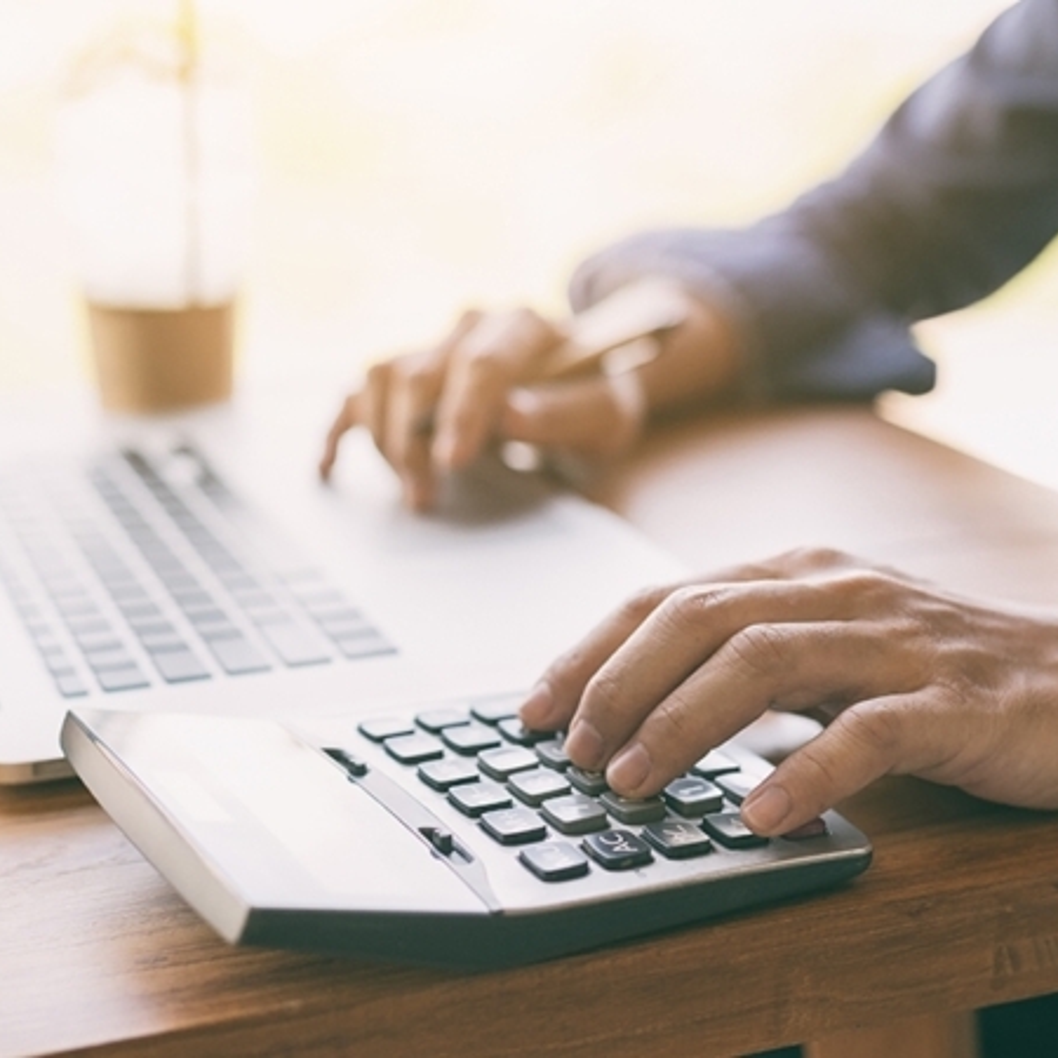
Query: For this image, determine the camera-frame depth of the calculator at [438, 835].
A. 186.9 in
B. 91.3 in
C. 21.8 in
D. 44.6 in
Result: C. 21.8 in
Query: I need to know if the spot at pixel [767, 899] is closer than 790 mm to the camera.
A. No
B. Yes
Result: B. Yes
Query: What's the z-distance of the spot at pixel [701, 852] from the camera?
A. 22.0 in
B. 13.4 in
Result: A. 22.0 in
